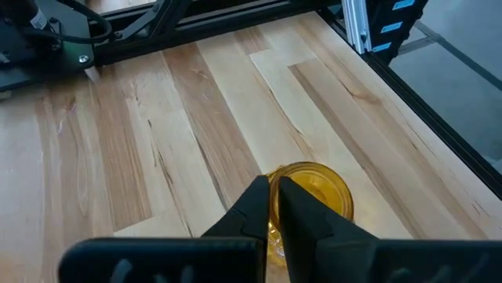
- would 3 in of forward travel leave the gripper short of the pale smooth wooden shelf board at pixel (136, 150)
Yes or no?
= yes
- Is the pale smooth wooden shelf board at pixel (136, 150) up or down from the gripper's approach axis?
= down
